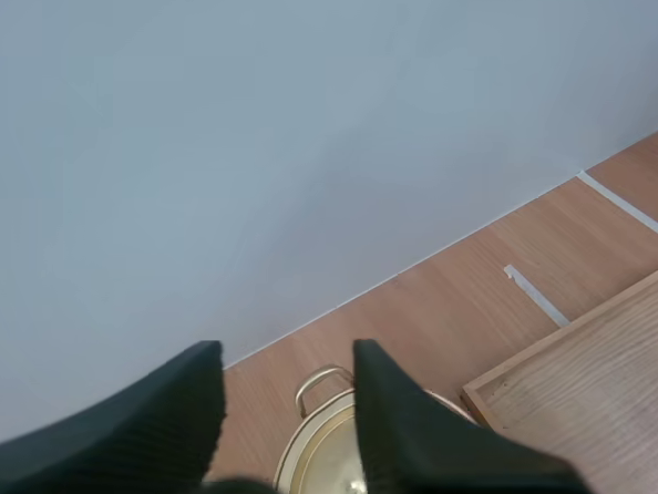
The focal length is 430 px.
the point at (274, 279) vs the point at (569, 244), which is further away The point at (569, 244).
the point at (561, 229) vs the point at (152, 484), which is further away The point at (561, 229).
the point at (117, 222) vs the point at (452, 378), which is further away The point at (452, 378).
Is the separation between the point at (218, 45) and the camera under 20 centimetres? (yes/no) No.
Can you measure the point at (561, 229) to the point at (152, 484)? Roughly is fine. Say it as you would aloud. Fifty-one centimetres.
